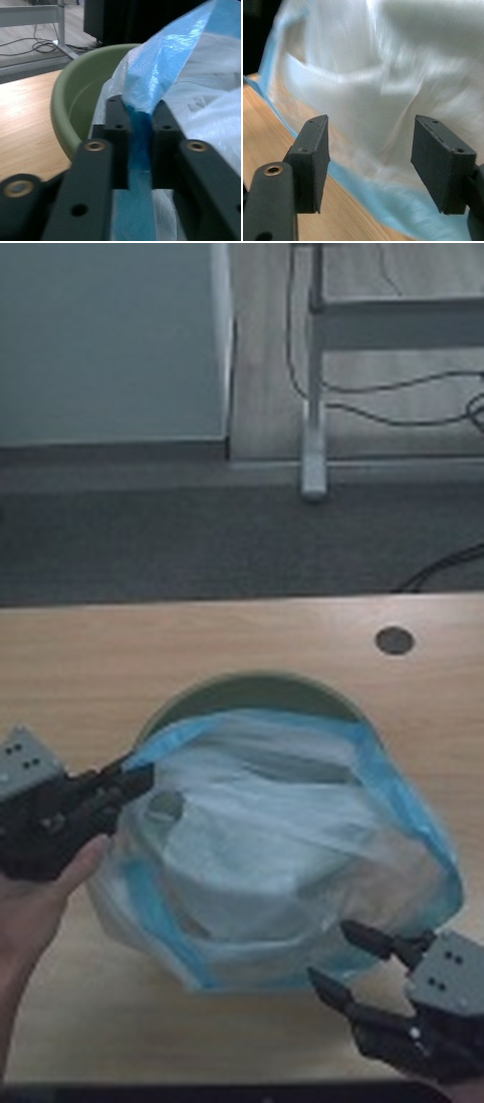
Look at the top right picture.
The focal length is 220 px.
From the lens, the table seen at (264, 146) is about 29.6 cm away.
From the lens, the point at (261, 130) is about 32.1 cm away.
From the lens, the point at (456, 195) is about 7.9 cm away.
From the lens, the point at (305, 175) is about 7.5 cm away.
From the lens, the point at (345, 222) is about 21.5 cm away.
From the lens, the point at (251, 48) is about 110.4 cm away.
